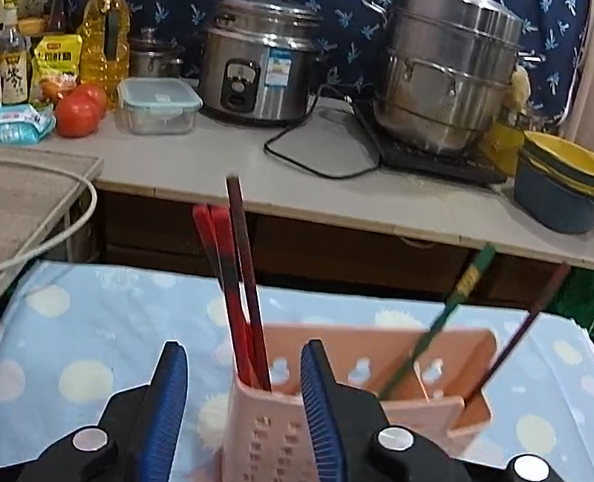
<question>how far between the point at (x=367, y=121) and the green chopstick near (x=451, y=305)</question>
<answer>roughly 28.9 inches</answer>
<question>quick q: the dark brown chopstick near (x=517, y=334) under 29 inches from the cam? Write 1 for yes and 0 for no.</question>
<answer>1</answer>
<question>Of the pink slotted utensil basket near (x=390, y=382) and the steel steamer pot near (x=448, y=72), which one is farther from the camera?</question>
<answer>the steel steamer pot</answer>
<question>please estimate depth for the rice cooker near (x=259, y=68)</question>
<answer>roughly 33.2 inches</answer>
